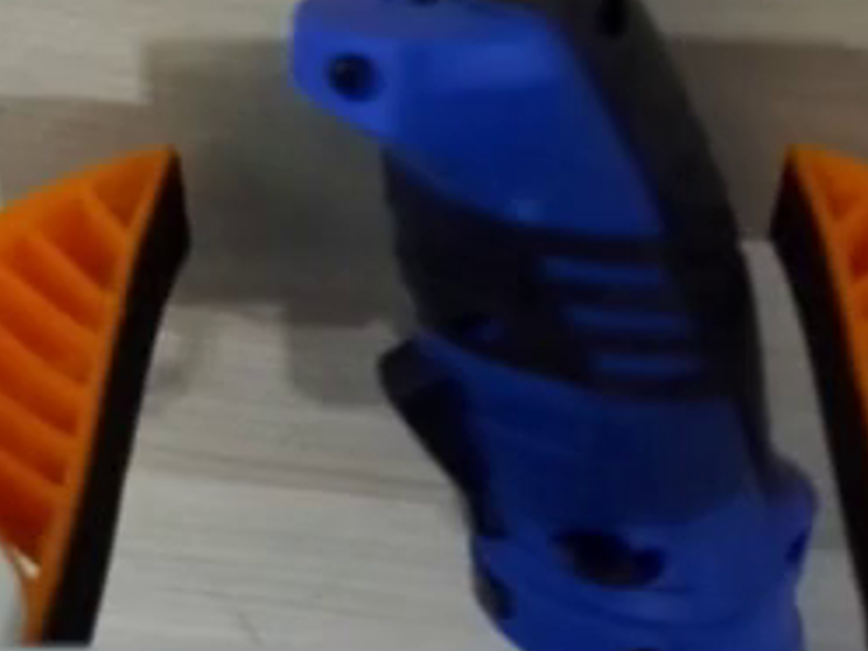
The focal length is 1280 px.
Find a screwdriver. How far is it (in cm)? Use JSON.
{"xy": [593, 435], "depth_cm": 18.3}
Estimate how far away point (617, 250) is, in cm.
17.5
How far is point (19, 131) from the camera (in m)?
0.20
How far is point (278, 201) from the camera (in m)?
0.21
